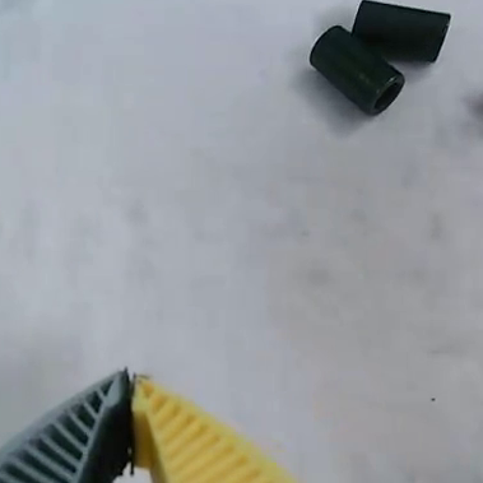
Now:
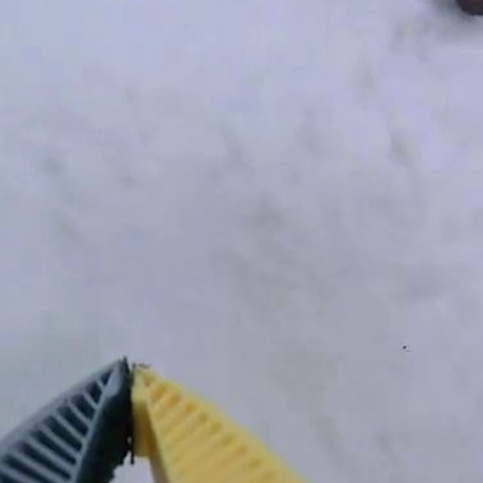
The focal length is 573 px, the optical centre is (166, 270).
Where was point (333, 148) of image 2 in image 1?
[379, 225]
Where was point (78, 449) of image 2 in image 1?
on the gripper
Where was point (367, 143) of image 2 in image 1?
[409, 223]
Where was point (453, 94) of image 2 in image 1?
out of view
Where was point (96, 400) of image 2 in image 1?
on the gripper
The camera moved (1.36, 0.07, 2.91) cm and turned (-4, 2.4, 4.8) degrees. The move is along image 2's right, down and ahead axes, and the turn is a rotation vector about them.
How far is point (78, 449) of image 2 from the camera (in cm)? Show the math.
Same point in image 1: it moves with the camera, so can't triangulate
Estimated depth ≈ 9.9 cm
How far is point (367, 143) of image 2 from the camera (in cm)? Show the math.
Same point in image 1: (409, 223)
Lens distortion: small
Without the rotation = (409, 223) rotated by (4, -2.4, -4.8) degrees = (377, 164)
Shift in y = 164 - 143 = 21 px
Pixels from centre = 164 - 270 = -106 px
Depth = (focal length · move down - pixels from centre · move ahead) / shift = (573 · 0.07 - (-106) · 2.91) / 21 = (40.11 - (-308.46)) / 21 = 348.57 / 21 = 16.6 cm
